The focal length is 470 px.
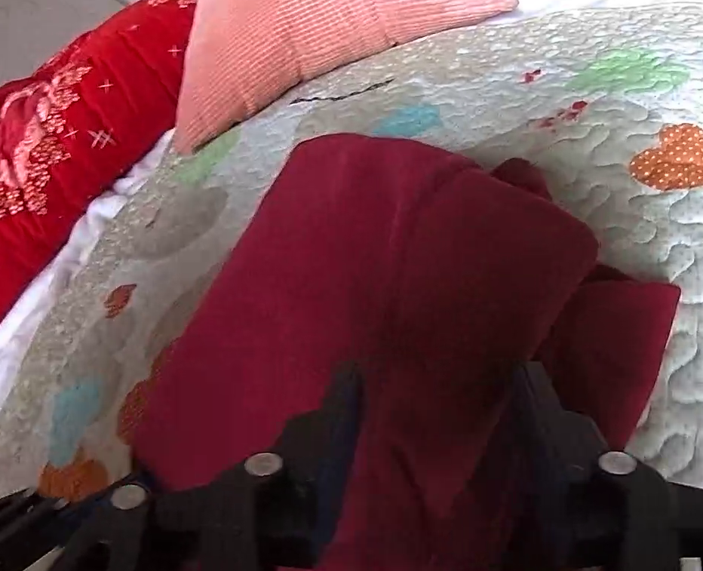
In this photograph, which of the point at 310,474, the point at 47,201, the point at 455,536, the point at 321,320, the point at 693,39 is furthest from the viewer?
the point at 47,201

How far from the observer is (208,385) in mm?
186

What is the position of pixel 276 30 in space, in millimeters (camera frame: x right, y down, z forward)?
(-88, -262, 432)

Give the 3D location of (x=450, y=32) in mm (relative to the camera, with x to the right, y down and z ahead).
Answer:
(96, -262, 425)

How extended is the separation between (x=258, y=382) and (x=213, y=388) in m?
0.022

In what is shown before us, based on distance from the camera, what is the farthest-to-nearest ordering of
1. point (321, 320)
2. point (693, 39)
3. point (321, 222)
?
point (693, 39) → point (321, 222) → point (321, 320)

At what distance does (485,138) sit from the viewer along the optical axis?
28.8cm

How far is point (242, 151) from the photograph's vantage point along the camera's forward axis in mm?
443

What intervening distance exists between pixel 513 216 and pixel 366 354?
78mm

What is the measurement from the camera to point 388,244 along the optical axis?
18.8cm

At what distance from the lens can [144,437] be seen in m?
0.180

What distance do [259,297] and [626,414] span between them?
0.157 meters

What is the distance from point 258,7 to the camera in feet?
1.432

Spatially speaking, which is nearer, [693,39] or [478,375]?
[478,375]

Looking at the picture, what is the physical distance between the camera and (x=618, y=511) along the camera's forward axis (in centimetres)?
6.2

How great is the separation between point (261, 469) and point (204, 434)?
106 millimetres

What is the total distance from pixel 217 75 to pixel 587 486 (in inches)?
20.28

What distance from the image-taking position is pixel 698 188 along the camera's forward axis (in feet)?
0.616

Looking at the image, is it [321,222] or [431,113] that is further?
[431,113]

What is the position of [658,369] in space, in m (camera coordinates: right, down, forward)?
(0.116, 0.035, 0.150)

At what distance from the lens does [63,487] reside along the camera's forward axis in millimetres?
263

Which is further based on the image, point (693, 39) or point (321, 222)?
point (693, 39)

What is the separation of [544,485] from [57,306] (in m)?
0.505
